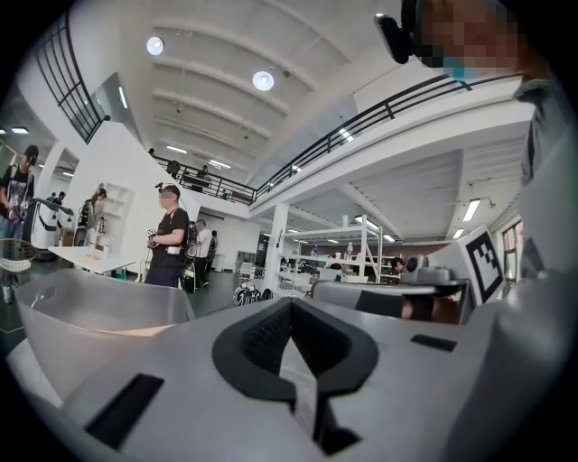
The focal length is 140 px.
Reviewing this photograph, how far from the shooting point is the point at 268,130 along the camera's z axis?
5211 mm

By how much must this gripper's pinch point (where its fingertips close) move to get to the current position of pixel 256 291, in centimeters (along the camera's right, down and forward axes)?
(-56.1, 102.8, 212.9)

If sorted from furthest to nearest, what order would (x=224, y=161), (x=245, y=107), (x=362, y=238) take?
1. (x=224, y=161)
2. (x=245, y=107)
3. (x=362, y=238)

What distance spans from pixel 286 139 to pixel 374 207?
3.77 meters

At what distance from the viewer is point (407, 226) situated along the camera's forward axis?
3832 mm

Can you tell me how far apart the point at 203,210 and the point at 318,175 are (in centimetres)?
460.8

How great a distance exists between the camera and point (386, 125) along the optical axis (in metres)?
1.25

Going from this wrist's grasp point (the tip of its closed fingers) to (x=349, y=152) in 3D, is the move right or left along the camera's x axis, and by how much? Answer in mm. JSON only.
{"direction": "right", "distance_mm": 889}

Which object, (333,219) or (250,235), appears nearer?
(333,219)

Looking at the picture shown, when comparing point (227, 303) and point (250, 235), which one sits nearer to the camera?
point (227, 303)

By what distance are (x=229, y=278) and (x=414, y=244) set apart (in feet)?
24.14

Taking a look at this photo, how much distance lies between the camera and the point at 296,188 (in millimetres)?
2748

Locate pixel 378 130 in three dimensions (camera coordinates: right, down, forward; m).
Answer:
(1.176, -1.293, 1.337)

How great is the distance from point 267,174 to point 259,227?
3.15 metres

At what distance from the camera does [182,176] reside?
411.0 centimetres

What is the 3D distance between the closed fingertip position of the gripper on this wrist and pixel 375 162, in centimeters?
199.7

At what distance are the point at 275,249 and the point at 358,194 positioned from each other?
2089 mm

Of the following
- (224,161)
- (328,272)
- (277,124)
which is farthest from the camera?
(224,161)

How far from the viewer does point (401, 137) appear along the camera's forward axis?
116.8cm

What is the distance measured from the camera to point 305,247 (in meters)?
5.72

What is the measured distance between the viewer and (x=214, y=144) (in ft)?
19.24

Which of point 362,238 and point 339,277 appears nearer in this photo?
point 362,238

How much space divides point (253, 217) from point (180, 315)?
185.14 inches

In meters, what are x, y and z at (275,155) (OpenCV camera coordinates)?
(-0.533, -3.133, 5.301)

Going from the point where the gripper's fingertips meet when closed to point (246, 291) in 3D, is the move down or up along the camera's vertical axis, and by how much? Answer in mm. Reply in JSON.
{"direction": "down", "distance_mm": 992}

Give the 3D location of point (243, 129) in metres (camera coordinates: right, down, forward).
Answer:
(-1.948, -4.444, 5.062)

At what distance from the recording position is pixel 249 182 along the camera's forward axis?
7348 millimetres
